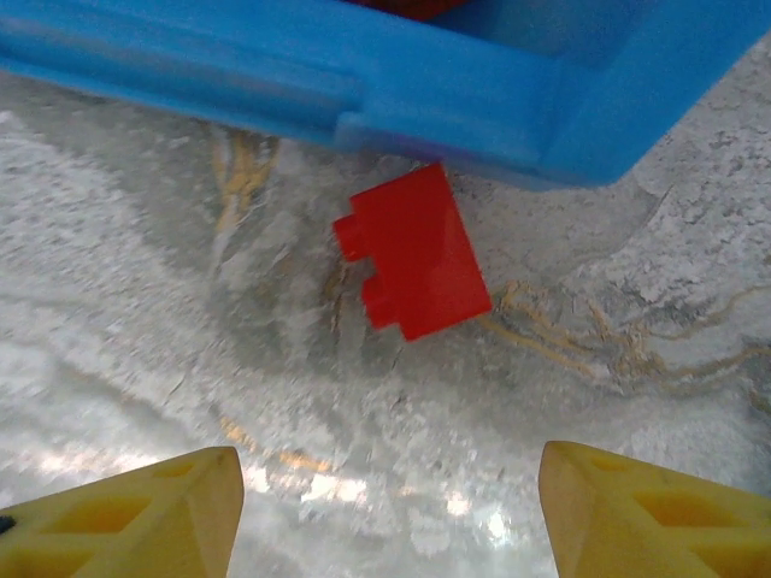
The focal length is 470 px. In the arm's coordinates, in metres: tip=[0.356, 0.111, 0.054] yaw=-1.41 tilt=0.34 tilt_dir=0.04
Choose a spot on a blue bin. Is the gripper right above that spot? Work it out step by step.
Blue bin: at (528, 93)
Where the gripper would land: (385, 404)
Offset right in the picture ≈ 0.020 m
Offset up in the picture ≈ 0.066 m
Picture right, in the arm's axes = (cos(yaw), sin(yaw)) = (cos(-1.41), sin(-1.41)) = (0.160, -0.987)
Picture up, in the arm's axes = (-sin(yaw), cos(yaw)) = (0.987, 0.160)
Move = offset right × picture right + offset up × picture up = 0.020 × (0.160, -0.987) + 0.066 × (0.987, 0.160) = (0.068, -0.009) m
New position = tip + move = (0.356, 0.111) + (0.068, -0.009) = (0.424, 0.102) m
Distance to move = √(0.068² + (-0.009)²) = 0.069 m
Lined up (within 0.02 m)? 0.069 ≥ 0.02, so no
